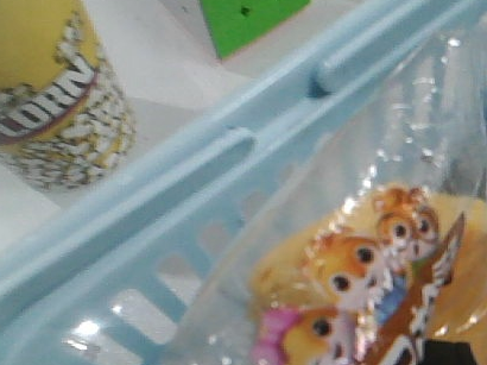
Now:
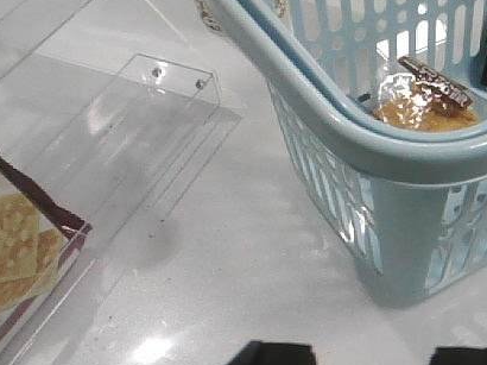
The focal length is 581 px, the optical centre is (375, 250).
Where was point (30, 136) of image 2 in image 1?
out of view
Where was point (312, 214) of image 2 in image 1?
out of view
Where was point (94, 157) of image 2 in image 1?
out of view
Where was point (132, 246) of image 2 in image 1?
out of view
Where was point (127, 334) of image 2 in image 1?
out of view
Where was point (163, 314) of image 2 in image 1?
out of view
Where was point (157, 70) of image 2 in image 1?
out of view
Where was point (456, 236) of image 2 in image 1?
out of view
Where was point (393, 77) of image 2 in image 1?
hidden
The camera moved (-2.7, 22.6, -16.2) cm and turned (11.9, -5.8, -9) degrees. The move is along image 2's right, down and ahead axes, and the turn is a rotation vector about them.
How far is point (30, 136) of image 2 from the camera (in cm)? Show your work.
In image 1: out of view, so can't triangulate
Depth ≈ 50.4 cm
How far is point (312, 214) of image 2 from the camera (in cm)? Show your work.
In image 1: out of view, so can't triangulate
Depth ≈ 45.3 cm
